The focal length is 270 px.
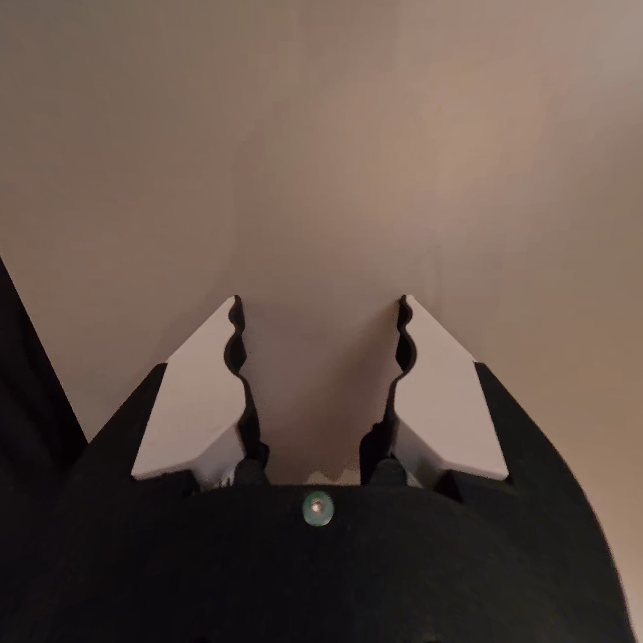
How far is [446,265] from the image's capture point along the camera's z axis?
0.151 meters

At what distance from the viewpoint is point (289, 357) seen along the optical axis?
0.505ft

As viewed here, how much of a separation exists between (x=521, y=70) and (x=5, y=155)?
0.933ft

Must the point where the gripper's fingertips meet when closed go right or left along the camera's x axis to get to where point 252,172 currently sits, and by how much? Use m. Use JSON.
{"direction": "left", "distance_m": 0.039}

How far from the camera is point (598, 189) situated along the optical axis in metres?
0.148

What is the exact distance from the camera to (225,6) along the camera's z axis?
14.4 centimetres

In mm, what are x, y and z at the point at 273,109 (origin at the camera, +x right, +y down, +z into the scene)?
(-26, -116, 147)

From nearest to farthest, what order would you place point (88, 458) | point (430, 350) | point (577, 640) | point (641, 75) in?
point (577, 640) < point (88, 458) < point (430, 350) < point (641, 75)

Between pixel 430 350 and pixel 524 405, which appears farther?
pixel 524 405

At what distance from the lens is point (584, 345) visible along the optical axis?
0.498ft

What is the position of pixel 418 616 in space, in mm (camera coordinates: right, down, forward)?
(14, 42, 38)

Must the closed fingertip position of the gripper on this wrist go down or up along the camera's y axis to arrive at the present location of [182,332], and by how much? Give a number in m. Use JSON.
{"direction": "down", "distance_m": 0.021}

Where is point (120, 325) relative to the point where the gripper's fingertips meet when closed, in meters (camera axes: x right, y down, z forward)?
(-0.115, 0.017, 0.001)

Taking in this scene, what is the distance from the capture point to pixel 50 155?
148 mm

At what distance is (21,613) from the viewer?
0.041m

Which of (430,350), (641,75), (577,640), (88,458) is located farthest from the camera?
(641,75)

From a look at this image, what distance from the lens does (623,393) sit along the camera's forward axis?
6.02 inches

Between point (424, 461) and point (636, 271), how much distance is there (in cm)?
18.2

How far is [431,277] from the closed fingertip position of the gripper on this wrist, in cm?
6.2

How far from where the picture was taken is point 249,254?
151 mm

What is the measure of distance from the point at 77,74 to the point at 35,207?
2.99 inches

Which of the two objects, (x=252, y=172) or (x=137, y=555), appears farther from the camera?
(x=252, y=172)

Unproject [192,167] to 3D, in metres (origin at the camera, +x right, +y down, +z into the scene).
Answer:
(-0.071, -0.085, 0.149)

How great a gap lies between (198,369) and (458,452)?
0.247ft

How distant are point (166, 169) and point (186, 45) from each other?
66mm

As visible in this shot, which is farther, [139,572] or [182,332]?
[182,332]

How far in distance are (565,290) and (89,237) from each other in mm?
267
